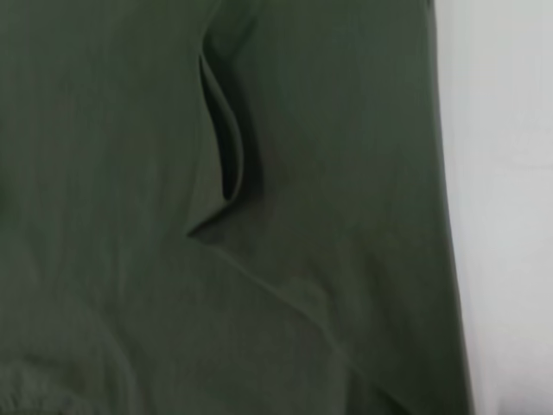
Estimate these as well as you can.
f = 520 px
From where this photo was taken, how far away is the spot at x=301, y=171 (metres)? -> 0.243 metres
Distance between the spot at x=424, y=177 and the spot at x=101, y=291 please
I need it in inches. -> 7.8 inches
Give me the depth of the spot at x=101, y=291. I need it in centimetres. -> 30.9 centimetres
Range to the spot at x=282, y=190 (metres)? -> 0.247 metres
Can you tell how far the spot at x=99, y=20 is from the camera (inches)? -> 13.8 inches
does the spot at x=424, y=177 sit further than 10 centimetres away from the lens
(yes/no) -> yes
